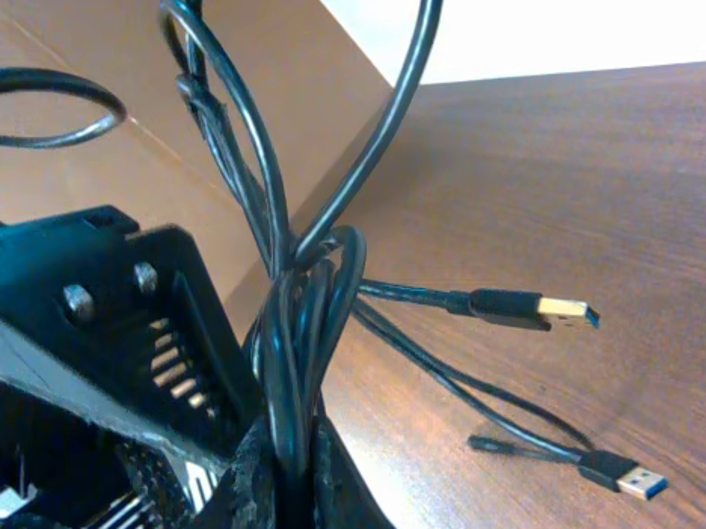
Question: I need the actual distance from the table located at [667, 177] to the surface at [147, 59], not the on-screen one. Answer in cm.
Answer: 78.9cm

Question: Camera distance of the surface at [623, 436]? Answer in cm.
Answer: 39.8cm

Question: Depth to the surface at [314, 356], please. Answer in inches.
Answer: 3.7in

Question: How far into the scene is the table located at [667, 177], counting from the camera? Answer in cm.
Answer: 50.8cm

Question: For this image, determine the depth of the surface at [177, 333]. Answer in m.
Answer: 0.130m

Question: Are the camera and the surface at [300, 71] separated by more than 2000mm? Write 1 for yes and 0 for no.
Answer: 0

